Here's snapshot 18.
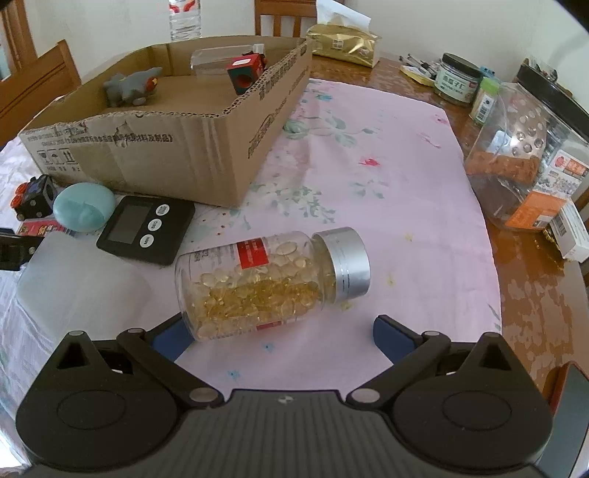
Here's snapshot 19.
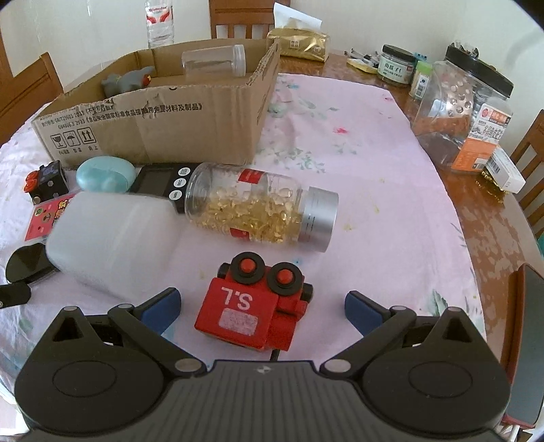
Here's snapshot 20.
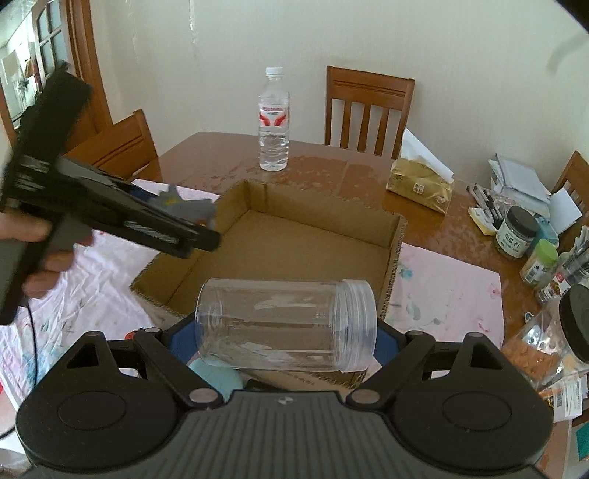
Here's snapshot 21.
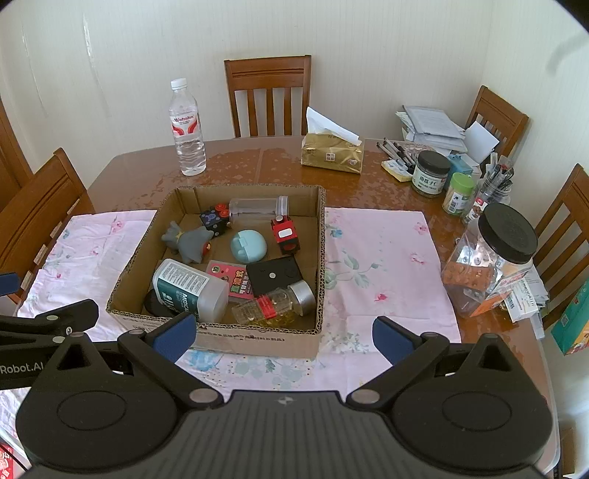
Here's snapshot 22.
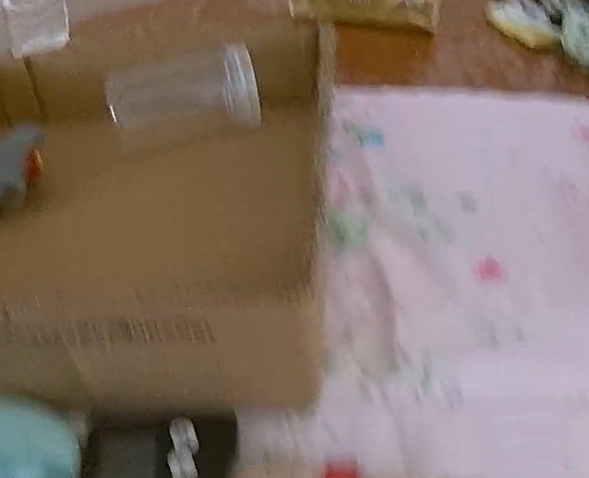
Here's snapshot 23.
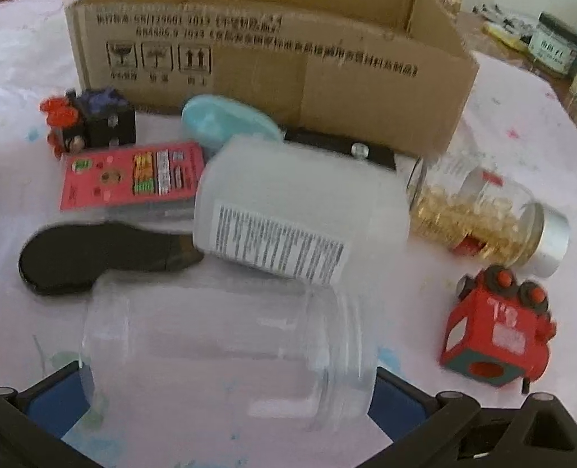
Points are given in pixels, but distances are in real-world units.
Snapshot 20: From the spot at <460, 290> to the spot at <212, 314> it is 368 mm.
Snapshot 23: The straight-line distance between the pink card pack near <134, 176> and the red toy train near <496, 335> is 190 mm.
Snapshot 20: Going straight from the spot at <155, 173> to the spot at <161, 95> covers 1209 mm.
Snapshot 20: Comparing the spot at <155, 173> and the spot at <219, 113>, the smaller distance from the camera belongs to the spot at <155, 173>.
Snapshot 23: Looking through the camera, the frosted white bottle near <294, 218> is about 157 mm away.
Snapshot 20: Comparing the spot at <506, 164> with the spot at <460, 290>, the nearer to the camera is the spot at <460, 290>.
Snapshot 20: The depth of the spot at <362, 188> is 524 mm.
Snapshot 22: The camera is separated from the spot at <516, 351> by 288 mm.
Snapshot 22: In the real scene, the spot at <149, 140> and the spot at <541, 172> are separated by 256 mm, point to point.
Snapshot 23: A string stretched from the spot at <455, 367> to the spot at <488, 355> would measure 20 mm.
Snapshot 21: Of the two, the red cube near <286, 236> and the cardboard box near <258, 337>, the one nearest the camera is the cardboard box.
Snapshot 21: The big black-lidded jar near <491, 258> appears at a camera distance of 263 mm.
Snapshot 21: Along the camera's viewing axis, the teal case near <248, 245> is 385 mm out.
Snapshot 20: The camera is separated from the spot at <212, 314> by 118 mm.
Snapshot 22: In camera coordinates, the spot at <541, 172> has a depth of 389 mm.
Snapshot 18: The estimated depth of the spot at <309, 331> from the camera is 149 mm.
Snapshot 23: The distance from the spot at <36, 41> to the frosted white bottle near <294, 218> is 353 mm.
